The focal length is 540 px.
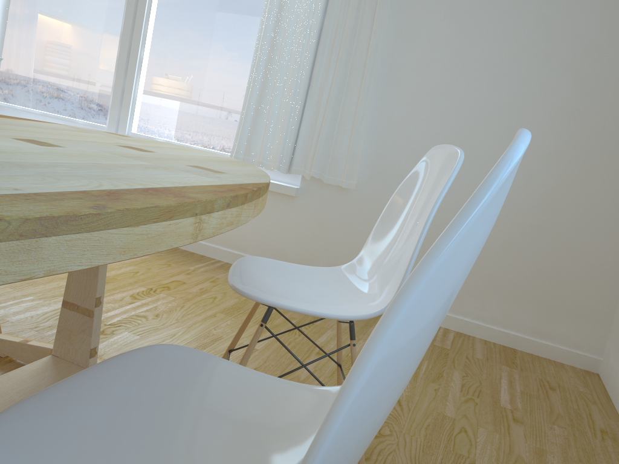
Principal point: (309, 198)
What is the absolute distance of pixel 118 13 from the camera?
3541 millimetres

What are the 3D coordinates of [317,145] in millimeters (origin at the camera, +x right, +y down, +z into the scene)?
(44, -283, 2890)

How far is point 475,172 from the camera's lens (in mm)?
2749

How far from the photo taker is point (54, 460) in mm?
572

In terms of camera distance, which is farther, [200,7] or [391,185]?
[200,7]

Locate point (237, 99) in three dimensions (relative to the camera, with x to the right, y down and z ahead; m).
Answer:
(-0.44, -0.60, 3.28)

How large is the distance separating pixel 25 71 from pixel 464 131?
121 inches

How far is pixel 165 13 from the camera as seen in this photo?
3422 millimetres

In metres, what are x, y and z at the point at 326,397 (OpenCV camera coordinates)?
(0.02, 0.30, 0.79)

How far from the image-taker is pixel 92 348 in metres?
1.49

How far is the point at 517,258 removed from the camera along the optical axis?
106 inches

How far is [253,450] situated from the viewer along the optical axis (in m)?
0.68

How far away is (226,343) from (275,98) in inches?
56.6

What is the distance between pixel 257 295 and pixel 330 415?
83 cm

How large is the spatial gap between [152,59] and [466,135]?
2.04 m

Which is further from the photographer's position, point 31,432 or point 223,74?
point 223,74

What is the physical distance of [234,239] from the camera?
323 centimetres

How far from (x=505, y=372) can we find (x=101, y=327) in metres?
1.71

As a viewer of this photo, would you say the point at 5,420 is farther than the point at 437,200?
No

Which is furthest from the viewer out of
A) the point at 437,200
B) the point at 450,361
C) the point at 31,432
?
the point at 450,361

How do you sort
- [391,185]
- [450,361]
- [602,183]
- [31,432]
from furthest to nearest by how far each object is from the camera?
[391,185]
[602,183]
[450,361]
[31,432]

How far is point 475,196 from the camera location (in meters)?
0.40

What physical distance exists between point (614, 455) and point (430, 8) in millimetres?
2141
